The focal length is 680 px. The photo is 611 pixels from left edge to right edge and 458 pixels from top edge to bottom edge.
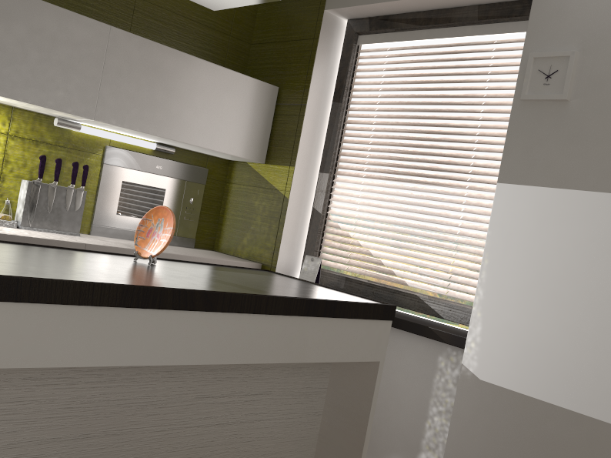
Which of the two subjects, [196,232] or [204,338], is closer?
[204,338]

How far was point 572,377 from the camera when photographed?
7.92 ft

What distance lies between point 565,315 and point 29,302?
1.83 metres

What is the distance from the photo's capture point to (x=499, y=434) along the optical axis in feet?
8.43

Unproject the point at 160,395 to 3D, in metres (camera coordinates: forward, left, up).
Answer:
(1.94, 0.42, -0.48)

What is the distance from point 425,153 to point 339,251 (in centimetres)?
70

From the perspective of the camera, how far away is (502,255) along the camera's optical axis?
2649 millimetres

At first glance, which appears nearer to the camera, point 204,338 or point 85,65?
point 204,338

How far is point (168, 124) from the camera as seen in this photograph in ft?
10.9

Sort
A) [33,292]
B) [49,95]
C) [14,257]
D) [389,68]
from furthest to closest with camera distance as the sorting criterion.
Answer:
[389,68], [49,95], [14,257], [33,292]

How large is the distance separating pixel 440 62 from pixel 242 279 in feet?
35.1

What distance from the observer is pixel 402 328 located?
118 inches

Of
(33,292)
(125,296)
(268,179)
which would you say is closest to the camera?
(33,292)

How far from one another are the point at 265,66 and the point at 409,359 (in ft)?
6.18

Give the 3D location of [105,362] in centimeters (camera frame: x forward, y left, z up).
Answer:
(157, 47, -31)

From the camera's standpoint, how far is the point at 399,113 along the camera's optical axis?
1210 cm

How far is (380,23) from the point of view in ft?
11.7

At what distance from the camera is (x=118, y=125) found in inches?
123

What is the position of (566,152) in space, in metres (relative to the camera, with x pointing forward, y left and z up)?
(2.53, -0.95, 0.28)

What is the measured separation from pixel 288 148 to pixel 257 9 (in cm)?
94

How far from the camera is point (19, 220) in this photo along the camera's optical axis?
10.1ft

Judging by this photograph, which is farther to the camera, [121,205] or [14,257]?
[121,205]

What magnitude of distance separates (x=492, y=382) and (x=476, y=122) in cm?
1021
